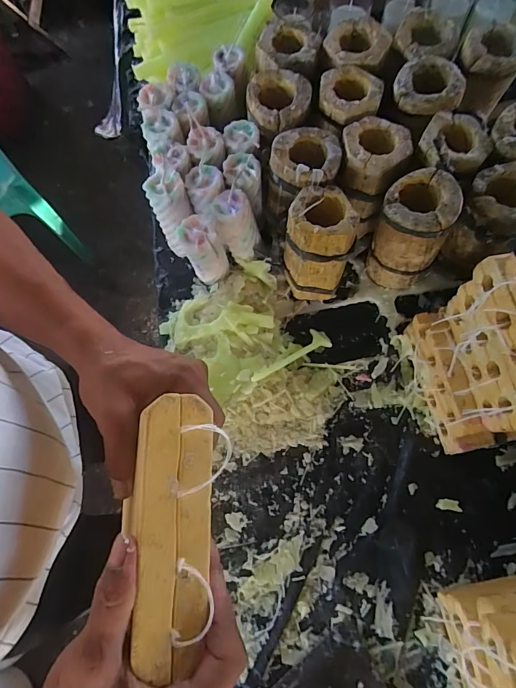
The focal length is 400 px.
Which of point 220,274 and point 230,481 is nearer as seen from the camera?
point 230,481

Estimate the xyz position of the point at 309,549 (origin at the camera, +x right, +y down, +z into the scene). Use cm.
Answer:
(6.8, 27.0, 52.3)

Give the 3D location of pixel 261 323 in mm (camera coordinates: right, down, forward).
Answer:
(6, -30, 604)

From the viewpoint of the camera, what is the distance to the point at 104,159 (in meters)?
1.784

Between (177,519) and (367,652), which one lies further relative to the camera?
(367,652)

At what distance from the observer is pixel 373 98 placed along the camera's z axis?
556 millimetres

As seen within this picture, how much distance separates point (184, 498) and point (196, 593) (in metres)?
0.055

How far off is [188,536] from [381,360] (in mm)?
439

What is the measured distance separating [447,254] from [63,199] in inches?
65.71

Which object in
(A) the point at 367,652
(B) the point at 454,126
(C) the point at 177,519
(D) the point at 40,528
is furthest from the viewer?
(B) the point at 454,126

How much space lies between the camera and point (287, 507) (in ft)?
1.772

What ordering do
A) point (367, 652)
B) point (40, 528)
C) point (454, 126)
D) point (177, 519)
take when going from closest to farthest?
point (177, 519) < point (40, 528) < point (367, 652) < point (454, 126)

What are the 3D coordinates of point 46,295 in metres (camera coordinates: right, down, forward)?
(-0.172, -0.040, 0.323)

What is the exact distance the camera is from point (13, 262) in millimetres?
326

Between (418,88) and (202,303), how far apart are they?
1.473 feet

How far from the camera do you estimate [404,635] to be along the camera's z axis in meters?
0.495

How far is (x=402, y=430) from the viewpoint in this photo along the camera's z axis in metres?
0.569

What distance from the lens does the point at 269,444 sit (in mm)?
564

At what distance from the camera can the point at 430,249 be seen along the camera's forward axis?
0.526 meters

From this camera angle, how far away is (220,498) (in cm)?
54.4

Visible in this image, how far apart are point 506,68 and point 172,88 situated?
487 millimetres

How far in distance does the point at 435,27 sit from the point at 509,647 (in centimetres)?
77.9

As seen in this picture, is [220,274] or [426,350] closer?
[426,350]
